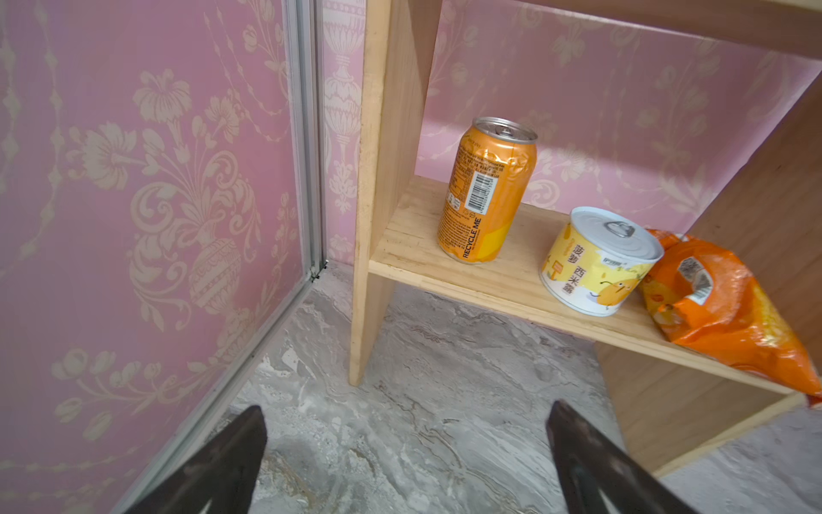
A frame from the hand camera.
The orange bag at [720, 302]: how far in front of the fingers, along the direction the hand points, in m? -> 0.112 m along the approach axis.
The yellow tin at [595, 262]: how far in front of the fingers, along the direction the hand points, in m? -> 0.140 m along the approach axis.
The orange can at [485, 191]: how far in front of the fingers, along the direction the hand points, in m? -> 0.161 m along the approach axis.
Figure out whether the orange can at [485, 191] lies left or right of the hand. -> It's right for the orange can at [485, 191].
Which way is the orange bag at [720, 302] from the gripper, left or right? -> It's right for the orange bag at [720, 302].
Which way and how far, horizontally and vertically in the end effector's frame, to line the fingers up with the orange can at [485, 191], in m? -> The in-plane displacement from the gripper axis to the orange can at [485, 191] amounts to 0.061 m right and 0.025 m up.
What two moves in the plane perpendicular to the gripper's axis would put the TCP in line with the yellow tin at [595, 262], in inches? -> The in-plane displacement from the gripper axis to the yellow tin at [595, 262] amounts to 5.9 in right and 0.9 in down.
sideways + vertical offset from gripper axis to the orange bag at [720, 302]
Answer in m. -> The gripper should go 0.232 m right and 0.039 m down.
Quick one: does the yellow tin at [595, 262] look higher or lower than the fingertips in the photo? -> The yellow tin at [595, 262] is higher in the photo.
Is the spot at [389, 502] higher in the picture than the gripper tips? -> No.
